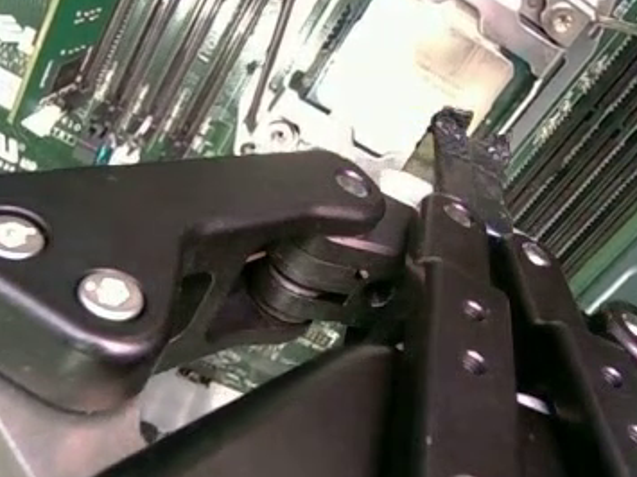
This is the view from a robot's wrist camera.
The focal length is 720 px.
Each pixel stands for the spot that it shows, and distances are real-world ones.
- d(the spot at (183, 135), the spot at (140, 465)): 0.16 m
- the spot at (594, 210) depth estimate: 0.21 m
- depth to the spot at (607, 289): 0.22 m
